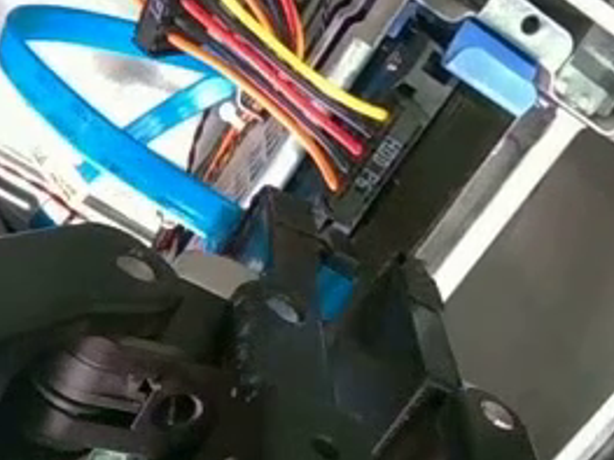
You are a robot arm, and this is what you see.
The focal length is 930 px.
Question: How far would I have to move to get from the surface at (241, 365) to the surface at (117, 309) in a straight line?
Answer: 1.6 centimetres

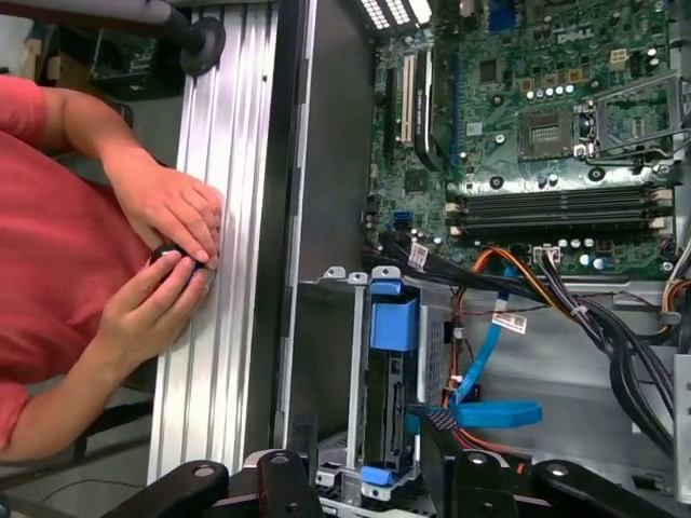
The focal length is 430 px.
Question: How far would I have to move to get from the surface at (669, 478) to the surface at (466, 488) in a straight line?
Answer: 30.3 centimetres

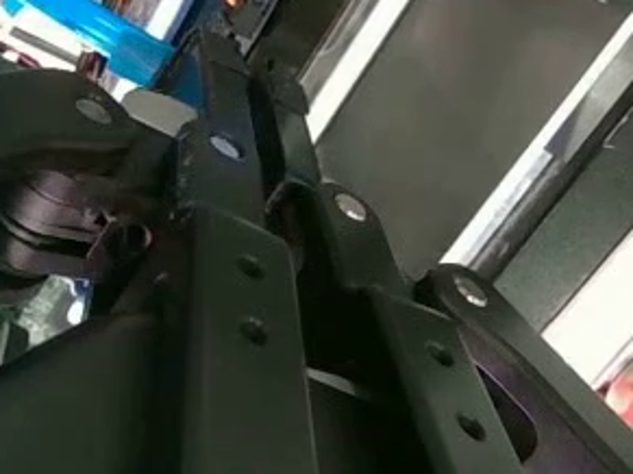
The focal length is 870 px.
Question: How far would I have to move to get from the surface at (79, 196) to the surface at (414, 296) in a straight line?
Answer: 5.1 centimetres

